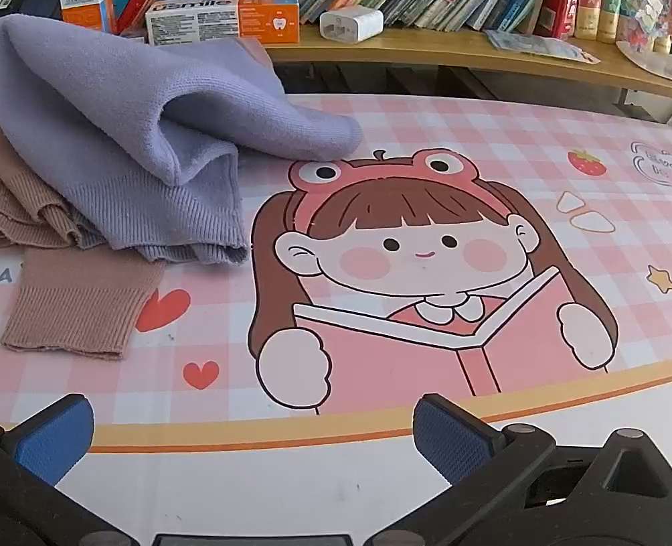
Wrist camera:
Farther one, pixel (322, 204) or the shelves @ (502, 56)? the shelves @ (502, 56)
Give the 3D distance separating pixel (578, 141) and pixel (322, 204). about 26.8 cm
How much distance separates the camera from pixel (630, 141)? about 43.2 cm
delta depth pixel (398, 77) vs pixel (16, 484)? about 58.3 cm
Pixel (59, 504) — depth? about 5.8 cm
